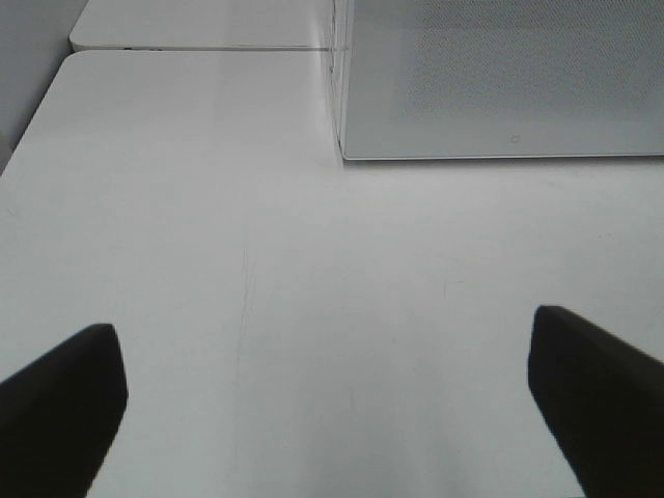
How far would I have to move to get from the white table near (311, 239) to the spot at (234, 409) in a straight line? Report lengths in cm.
about 16.6cm

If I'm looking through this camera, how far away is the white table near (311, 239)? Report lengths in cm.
about 46.8cm

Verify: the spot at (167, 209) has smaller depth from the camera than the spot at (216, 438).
no

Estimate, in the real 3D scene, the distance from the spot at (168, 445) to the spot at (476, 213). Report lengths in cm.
about 33.1cm

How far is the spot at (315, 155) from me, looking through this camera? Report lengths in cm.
about 54.8cm

